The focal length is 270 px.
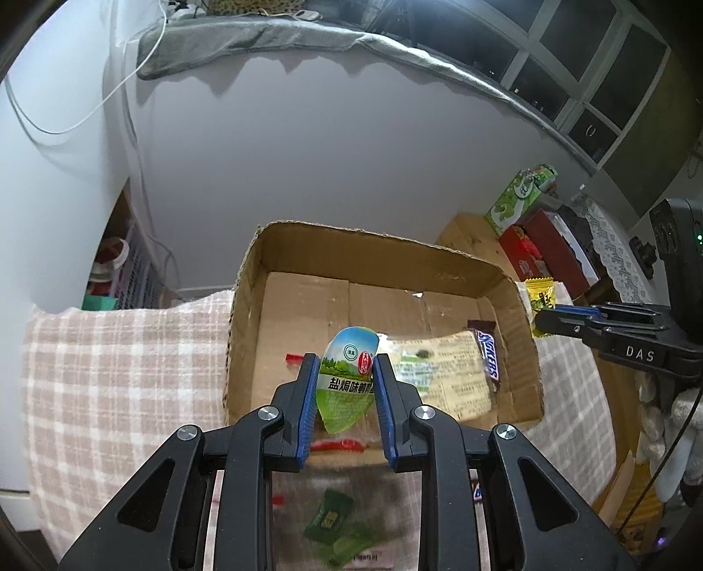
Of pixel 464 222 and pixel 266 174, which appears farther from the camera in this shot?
pixel 464 222

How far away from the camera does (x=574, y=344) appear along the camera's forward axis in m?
0.33

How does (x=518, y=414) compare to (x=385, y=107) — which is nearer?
(x=518, y=414)

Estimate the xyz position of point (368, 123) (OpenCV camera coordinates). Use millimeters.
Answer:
(48, -362, 498)

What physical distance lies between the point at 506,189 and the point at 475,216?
0.15 meters

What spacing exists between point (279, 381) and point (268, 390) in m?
0.01

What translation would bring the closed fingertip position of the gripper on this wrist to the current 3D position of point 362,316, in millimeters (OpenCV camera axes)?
(14, -12, 115)

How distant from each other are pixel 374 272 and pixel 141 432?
250 millimetres

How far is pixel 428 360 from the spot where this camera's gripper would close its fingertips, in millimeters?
98

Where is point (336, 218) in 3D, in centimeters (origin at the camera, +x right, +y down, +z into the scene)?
(-2.9, -20.6, 74.2)

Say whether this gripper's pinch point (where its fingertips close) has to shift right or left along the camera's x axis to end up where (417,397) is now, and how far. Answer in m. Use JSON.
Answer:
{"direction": "right", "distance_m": 0.026}

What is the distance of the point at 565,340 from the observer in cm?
32.2

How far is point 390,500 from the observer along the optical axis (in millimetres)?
170

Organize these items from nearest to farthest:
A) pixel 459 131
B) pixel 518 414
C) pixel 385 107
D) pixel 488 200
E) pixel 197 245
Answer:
1. pixel 518 414
2. pixel 385 107
3. pixel 459 131
4. pixel 197 245
5. pixel 488 200

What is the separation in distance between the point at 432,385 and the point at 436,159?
2.031 ft

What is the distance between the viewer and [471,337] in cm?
22.3

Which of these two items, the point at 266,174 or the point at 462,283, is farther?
the point at 266,174

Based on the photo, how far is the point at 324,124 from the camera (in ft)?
1.58

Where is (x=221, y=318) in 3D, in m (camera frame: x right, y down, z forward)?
(-0.106, 0.022, 0.211)

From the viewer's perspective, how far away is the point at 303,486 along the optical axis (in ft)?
0.53

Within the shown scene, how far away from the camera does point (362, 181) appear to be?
0.64 m

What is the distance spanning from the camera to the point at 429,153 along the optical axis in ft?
1.96

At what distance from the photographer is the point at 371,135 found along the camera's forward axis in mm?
527

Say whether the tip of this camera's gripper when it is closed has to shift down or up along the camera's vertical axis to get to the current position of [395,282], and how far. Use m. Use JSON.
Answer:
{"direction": "up", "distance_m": 0.045}

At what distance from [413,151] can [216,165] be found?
1.512 feet

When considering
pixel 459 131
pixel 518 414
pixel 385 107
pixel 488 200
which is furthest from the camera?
pixel 488 200

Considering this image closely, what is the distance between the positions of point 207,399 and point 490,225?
0.97 meters
